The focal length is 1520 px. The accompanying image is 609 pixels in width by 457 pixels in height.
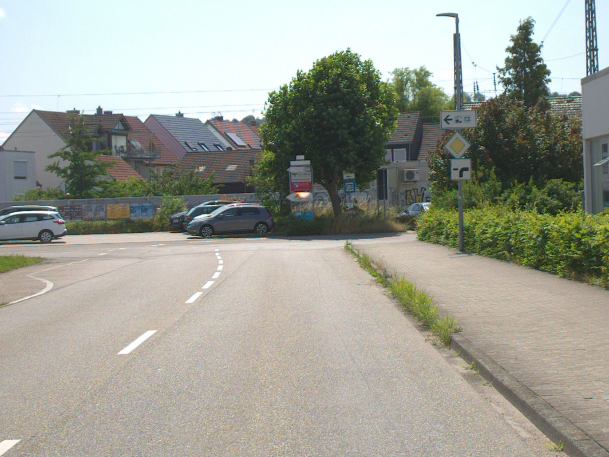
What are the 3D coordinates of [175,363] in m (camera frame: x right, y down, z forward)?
(-1.27, 1.33, 15.01)

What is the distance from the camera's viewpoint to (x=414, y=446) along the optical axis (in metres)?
9.84

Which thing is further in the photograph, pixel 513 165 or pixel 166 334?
pixel 513 165

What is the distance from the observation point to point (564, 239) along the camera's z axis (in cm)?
2751

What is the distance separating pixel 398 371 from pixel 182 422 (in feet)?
12.9

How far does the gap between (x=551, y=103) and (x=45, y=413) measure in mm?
47636

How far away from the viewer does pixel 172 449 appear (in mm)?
9668

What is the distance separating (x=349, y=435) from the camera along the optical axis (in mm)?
10334

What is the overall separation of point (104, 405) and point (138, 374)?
2.26 metres

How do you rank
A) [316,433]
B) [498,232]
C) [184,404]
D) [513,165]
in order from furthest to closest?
[513,165], [498,232], [184,404], [316,433]

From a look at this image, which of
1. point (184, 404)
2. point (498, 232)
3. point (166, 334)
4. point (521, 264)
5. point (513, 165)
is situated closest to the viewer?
point (184, 404)

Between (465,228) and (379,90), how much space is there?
28848 millimetres

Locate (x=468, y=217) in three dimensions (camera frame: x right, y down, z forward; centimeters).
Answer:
(497, -32, 4593)

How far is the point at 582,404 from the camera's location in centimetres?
1077

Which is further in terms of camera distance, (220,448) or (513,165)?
(513,165)

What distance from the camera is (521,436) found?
33.4 ft

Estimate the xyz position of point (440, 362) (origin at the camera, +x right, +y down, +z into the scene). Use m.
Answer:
(1.35, 1.33, 15.17)

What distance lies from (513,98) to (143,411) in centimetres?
4636

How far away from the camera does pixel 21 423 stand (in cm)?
1101

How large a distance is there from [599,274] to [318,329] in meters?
7.50

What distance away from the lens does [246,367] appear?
47.6 ft

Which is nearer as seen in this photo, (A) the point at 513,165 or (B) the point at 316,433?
(B) the point at 316,433

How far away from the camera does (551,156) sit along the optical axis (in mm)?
55119
